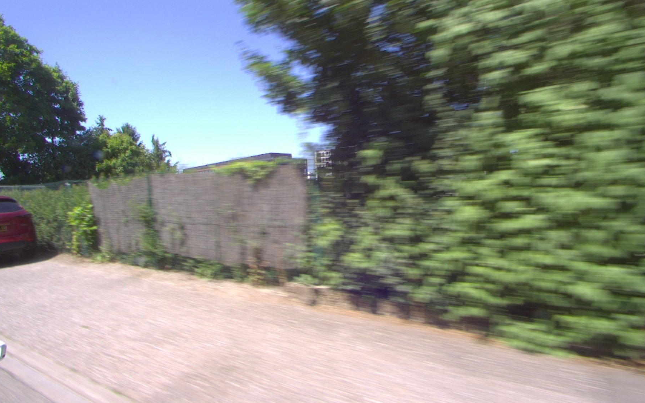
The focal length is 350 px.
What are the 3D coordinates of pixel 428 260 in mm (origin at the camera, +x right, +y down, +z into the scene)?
(1065, 573, 3551)

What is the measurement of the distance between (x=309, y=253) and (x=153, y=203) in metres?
3.55

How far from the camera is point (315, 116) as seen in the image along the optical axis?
3.90 m

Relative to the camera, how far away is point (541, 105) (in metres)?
2.84

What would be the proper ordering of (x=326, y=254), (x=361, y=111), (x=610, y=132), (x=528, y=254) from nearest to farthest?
(x=610, y=132) → (x=528, y=254) → (x=361, y=111) → (x=326, y=254)

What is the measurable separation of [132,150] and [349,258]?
31541 millimetres

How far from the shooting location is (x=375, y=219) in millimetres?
3942

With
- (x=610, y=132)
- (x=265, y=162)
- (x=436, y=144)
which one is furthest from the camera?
(x=265, y=162)

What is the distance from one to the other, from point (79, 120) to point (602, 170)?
3608 centimetres

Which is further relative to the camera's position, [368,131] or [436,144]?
[368,131]

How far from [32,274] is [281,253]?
5647 millimetres

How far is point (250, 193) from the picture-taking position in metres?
5.23

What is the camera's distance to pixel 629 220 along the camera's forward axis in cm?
266

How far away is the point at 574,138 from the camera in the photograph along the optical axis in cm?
294

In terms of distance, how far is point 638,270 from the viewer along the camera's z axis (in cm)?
273

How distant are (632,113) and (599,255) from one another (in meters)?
1.06

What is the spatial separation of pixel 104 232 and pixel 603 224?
850cm

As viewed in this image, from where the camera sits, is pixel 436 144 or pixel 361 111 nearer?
pixel 436 144

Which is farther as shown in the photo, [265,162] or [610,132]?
[265,162]

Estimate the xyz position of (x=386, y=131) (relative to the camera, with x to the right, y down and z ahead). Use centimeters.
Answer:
(66, -69, 365)

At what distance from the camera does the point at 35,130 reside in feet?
85.2

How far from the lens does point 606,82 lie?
8.87 feet

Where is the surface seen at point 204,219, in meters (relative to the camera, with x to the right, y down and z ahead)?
(-1.96, 0.29, 5.82)
